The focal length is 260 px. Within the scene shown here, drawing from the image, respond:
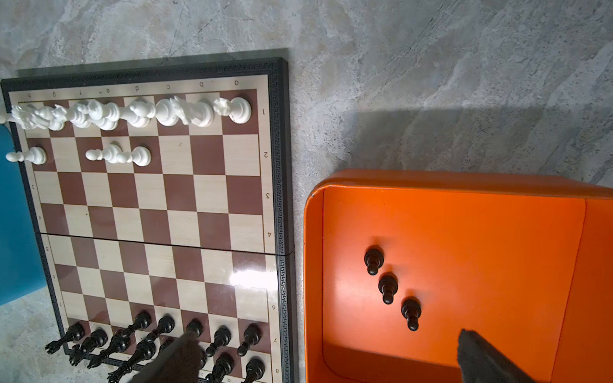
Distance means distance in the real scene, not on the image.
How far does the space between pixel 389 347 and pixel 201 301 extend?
17.8 cm

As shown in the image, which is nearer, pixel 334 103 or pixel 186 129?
pixel 334 103

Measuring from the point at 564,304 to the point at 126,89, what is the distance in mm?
382

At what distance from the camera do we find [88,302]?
30.2cm

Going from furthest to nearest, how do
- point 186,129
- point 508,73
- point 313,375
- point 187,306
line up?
point 187,306 > point 186,129 > point 313,375 > point 508,73

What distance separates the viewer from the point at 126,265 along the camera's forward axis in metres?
0.276

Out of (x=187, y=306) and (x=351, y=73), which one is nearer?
(x=351, y=73)

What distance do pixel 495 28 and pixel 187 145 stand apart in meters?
0.241

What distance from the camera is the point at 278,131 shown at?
0.206m

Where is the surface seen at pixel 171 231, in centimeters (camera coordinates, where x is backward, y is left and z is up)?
(-25.2, 12.3, -3.5)

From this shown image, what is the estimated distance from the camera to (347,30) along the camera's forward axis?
192 millimetres

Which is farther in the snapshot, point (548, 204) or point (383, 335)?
point (383, 335)

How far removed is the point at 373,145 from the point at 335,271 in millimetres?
104

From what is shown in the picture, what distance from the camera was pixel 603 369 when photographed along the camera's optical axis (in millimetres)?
138

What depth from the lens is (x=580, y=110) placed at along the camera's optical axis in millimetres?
157

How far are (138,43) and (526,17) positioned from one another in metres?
0.300

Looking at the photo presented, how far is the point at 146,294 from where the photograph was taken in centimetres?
27.5

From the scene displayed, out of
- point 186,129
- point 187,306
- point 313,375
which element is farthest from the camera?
point 187,306

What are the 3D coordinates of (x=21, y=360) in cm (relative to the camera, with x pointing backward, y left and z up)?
(-38.9, 38.9, -21.8)

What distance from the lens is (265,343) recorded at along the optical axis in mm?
243

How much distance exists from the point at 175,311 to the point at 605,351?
0.331m

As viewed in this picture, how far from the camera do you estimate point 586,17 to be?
0.149 m

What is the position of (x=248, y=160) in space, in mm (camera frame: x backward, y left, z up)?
(-217, 46, 23)
